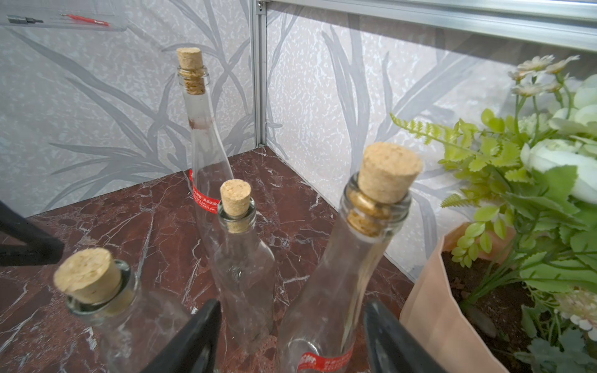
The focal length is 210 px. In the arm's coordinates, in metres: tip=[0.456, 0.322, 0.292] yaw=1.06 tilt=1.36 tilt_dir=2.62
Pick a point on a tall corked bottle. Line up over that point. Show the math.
Tall corked bottle: pixel (352, 258)
Where the gripper would land: below the image
Offset right in the image ≈ 0.031 m
Offset up in the image ≈ 0.022 m
Image right, in the arm's axes = (cos(yaw), sin(yaw)) = (cos(1.06), sin(1.06)) = (0.489, 0.872)
Image up, in the arm's axes = (-sin(yaw), cos(yaw)) = (-0.872, 0.489)
Move = offset right × image right + offset up × image up = 0.031 × (0.489, 0.872) + 0.022 × (-0.872, 0.489) = (-0.004, 0.038) m
Target = tip + move = (0.456, 0.322) + (-0.004, 0.038) = (0.452, 0.360) m
Length of the move = √((-0.004)² + 0.038²) = 0.038 m
Lined up to begin with (within 0.02 m)? 0.038 ≥ 0.02, so no
